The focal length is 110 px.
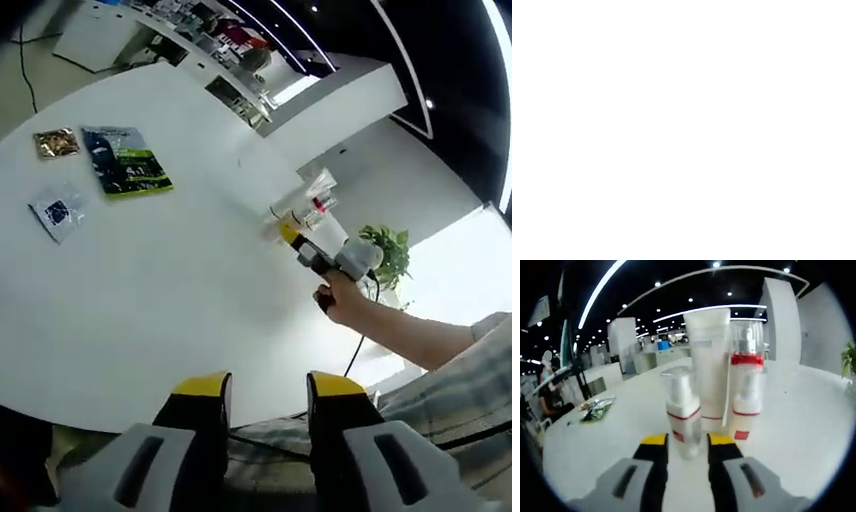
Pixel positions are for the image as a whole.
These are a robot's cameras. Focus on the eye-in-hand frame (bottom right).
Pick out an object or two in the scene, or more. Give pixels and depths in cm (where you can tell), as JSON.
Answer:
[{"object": "tall white tube", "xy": [706, 365], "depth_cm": 12.4}, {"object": "white table", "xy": [803, 417]}, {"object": "small clear-capped pump bottle", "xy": [682, 412]}]

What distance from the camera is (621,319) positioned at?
10.801 feet

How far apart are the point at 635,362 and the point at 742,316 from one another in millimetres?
5328

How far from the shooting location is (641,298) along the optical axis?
2.631 metres

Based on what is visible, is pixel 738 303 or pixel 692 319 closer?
pixel 692 319

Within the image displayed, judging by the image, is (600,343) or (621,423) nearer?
(621,423)

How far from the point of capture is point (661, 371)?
0.652 meters

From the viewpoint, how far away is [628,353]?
370.8 centimetres

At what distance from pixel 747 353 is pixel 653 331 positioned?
604.2 centimetres

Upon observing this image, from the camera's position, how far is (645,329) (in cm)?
494.0

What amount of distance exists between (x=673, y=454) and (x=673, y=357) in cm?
262.4

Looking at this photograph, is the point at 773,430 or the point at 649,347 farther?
the point at 649,347

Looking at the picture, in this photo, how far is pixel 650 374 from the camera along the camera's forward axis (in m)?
0.605

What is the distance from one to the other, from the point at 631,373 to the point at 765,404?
4328 mm

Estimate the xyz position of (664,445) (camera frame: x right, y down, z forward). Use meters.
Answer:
(-0.021, 0.053, 0.085)

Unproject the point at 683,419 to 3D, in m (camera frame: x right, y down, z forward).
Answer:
(-0.004, 0.030, 0.092)

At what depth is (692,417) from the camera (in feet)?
0.312

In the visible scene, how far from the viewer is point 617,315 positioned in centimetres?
320.9
